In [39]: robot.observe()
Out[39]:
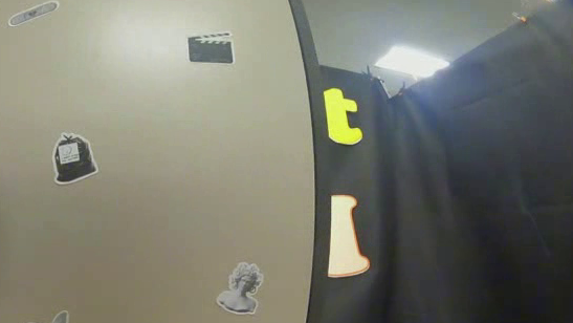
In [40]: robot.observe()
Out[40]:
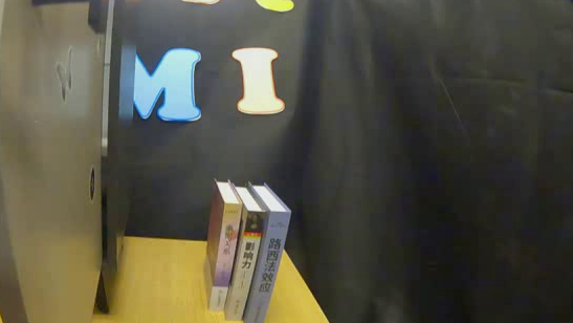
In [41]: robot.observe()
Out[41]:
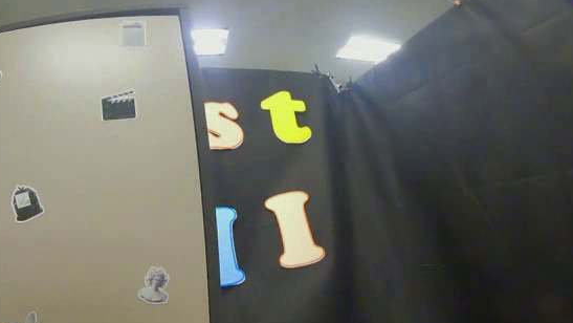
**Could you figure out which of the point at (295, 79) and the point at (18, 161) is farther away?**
the point at (295, 79)

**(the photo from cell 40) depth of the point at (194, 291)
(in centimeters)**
57 centimeters

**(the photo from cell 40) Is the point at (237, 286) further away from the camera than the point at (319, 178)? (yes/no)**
no

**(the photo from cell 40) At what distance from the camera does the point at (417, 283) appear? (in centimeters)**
78 centimeters

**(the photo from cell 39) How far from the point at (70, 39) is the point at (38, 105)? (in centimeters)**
9 centimeters

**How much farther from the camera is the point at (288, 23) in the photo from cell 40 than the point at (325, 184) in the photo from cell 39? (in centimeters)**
88 centimeters

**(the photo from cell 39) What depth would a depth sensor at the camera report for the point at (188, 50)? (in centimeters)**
30 centimeters

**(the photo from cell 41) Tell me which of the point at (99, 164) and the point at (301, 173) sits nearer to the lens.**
the point at (99, 164)

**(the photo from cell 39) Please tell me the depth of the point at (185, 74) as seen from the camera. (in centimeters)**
29 centimeters

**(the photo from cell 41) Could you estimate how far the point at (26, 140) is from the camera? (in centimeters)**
28 centimeters

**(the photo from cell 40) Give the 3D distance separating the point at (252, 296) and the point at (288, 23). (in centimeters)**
107 centimeters

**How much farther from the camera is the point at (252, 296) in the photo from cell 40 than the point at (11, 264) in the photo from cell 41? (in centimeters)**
27 centimeters

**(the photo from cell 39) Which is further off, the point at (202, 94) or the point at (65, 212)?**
the point at (202, 94)

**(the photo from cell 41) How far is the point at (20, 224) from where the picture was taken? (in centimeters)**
26 centimeters

